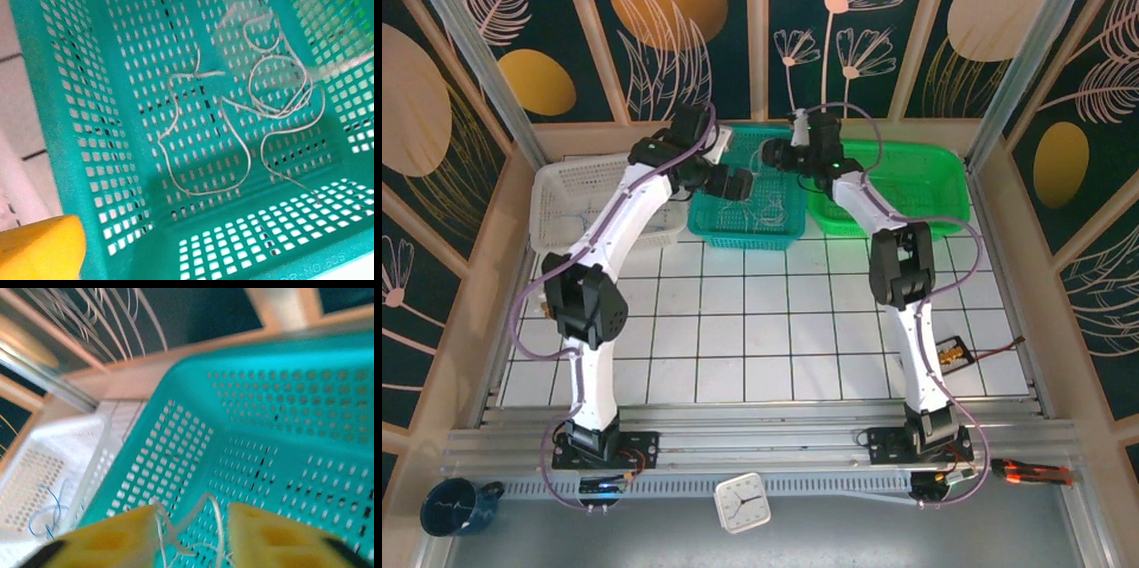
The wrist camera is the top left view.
In which direction and by how much should the end effector translate sideways to align with the teal basket at pixel (68, 116) (millimeters)? Just the number. Positive means right.
Answer: -111
Forward gap along the tool axis between gripper tips and the teal basket at pixel (68, 116) (millimeters)? Just the number.
Answer: 115
